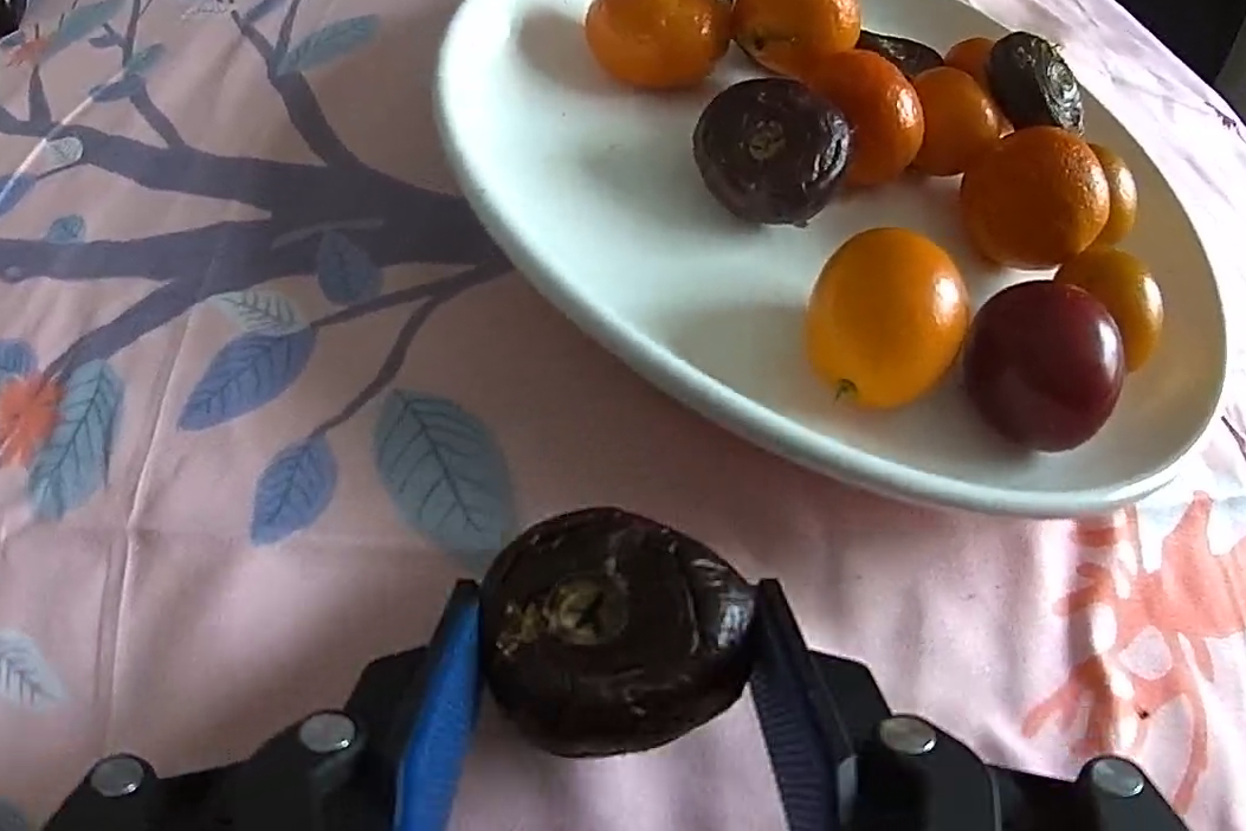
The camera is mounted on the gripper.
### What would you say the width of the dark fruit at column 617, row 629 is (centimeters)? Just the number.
4.2

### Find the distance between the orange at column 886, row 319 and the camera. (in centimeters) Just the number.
14.0

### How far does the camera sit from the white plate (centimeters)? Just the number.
18.6

